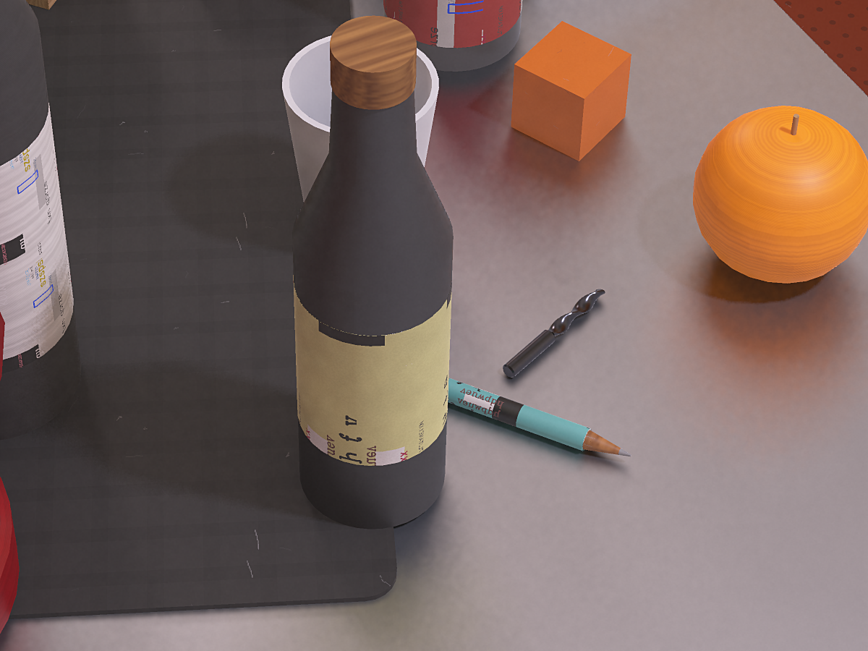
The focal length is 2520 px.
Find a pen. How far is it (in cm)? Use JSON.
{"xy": [529, 419], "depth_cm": 105.0}
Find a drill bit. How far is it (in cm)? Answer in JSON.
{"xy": [549, 335], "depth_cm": 108.6}
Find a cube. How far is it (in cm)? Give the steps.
Location: (570, 90)
Endpoints: (543, 143), (596, 37)
Size in the image = √((596 − 543)² + (143 − 37)²) = 119 px
Real size ≈ 5.5 cm
Depth = focal length × real size / size in the image = 2520 × 5.5 / 119 = 116.5 cm
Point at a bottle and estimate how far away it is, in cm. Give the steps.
Location: (372, 295)
Endpoints: (294, 272), (451, 272)
Size in the image = 451 − 294 = 157 px
Real size ≈ 5.9 cm
Depth = focal length × real size / size in the image = 2520 × 5.9 / 157 = 94.7 cm
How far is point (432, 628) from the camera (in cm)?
98.7
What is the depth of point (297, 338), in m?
0.964
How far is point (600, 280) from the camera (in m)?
1.118
